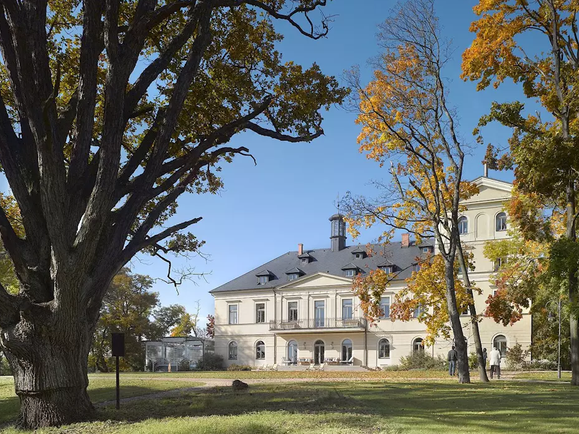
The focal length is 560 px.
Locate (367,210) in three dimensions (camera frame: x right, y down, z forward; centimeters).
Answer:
(313, -27, 2214)

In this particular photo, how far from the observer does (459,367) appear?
19348 millimetres

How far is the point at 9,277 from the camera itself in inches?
1184

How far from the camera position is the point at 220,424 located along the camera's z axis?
9.01 meters

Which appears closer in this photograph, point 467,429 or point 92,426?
point 467,429

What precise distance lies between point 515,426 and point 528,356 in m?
30.3

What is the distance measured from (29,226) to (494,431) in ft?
28.9

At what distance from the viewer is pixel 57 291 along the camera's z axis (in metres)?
10.2

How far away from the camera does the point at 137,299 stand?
45757 mm

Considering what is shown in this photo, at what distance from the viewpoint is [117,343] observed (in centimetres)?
1273

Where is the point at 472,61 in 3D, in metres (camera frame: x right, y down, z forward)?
(5.89, -5.01, 17.40)

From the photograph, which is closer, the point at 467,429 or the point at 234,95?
the point at 467,429

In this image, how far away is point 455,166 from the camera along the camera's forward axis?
20.4m

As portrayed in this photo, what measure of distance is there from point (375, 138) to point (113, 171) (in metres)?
13.9

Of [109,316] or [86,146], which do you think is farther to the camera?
[109,316]

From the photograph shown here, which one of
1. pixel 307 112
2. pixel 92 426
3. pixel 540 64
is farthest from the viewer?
pixel 540 64

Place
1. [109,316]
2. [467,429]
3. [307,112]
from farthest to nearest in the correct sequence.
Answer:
[109,316] → [307,112] → [467,429]

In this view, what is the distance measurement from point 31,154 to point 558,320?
27026mm

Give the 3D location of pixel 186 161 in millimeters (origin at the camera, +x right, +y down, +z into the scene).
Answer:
(-2209, -1207, 12066)

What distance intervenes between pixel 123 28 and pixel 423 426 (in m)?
9.55

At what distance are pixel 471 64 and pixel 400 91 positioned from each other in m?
4.01

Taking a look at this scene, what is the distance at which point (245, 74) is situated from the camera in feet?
44.6

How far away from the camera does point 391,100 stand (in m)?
21.3
